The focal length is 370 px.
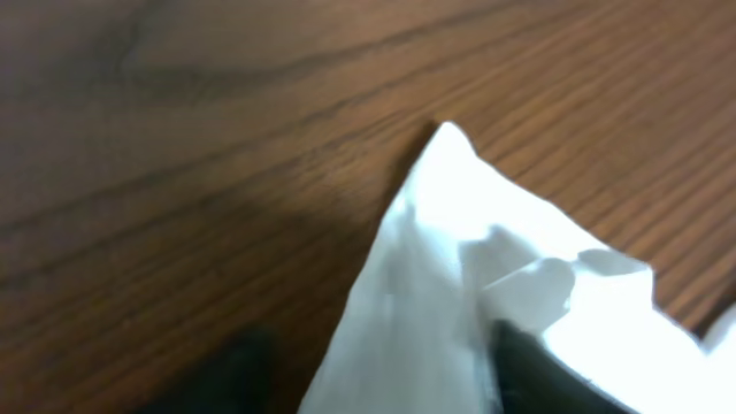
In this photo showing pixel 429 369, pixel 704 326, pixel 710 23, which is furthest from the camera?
pixel 710 23

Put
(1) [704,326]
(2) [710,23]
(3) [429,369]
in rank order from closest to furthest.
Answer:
(3) [429,369] → (1) [704,326] → (2) [710,23]

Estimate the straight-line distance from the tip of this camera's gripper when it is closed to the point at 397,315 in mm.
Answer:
11

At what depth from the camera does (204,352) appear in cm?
9.7

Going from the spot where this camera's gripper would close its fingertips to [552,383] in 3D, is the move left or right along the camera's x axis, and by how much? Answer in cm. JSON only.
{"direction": "right", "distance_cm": 3.1}

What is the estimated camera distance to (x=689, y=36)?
0.15 m

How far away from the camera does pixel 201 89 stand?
11.5 cm

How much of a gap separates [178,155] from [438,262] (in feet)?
0.27

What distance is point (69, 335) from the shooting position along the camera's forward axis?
0.306ft

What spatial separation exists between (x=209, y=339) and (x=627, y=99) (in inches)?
6.44

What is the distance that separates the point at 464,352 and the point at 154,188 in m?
0.10

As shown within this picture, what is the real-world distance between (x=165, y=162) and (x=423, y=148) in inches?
3.08

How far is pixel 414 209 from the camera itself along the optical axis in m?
0.11

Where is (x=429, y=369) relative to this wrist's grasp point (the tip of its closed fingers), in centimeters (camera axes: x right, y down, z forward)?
(1.6, 0.8, 0.1)

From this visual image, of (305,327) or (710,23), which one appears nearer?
(305,327)

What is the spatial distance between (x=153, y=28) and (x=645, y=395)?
183 millimetres

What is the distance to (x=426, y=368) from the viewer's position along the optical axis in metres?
0.10

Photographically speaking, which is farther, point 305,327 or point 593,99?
point 593,99

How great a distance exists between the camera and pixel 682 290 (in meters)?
0.12

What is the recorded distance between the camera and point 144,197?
0.10 metres

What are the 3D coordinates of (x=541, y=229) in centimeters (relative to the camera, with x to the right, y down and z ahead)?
(5.2, 0.7, 11.4)

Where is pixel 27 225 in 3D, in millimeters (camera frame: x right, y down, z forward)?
(-91, 5, 98)

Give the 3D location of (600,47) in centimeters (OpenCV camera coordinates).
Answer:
(9.0, -6.2, 14.4)

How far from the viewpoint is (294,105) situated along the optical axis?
0.12 metres

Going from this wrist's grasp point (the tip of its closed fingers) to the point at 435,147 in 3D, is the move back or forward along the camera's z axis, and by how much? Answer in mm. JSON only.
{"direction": "forward", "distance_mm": 24}

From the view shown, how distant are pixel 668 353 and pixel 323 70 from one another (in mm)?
136

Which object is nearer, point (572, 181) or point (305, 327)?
point (305, 327)
